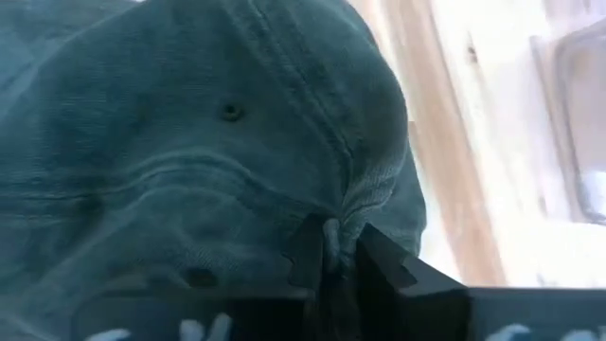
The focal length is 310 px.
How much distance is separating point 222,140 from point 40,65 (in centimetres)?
6.5

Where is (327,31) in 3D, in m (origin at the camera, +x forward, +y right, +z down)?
(0.106, 0.008, -0.049)

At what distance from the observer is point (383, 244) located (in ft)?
0.26

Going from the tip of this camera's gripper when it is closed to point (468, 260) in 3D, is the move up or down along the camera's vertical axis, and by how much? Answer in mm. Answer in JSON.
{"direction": "down", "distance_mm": 39}

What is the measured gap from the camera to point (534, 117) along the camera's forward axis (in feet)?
0.72

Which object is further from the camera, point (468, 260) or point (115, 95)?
point (468, 260)

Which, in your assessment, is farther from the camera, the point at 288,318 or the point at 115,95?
the point at 115,95

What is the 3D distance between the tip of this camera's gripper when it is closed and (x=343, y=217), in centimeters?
1.1

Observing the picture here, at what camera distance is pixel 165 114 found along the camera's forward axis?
0.386ft

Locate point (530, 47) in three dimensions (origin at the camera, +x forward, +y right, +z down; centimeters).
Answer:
(21.8, 16.1, -9.0)

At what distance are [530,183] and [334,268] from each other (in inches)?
7.87

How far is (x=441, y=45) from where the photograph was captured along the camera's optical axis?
0.643 feet

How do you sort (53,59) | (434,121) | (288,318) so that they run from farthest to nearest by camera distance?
1. (434,121)
2. (53,59)
3. (288,318)

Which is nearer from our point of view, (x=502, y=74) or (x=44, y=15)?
(x=44, y=15)

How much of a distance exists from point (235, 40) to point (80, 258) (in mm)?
92

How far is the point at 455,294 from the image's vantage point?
40 millimetres

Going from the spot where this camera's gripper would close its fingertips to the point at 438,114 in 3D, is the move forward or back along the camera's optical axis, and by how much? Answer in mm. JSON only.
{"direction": "forward", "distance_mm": 87}

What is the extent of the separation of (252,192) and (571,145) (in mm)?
251

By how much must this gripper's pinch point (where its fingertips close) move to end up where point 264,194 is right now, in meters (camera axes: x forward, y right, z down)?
(0.006, -0.026, -0.011)

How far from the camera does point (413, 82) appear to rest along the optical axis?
190 mm

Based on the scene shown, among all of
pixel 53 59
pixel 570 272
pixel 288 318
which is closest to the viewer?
pixel 288 318

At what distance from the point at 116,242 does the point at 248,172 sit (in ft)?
0.17

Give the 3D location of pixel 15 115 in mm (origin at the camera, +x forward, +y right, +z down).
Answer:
(99, -94, -19)

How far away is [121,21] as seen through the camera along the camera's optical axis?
4.14 inches

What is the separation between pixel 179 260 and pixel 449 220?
166mm

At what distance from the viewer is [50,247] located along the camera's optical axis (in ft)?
0.34

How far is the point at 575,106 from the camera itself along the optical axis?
9.10 inches
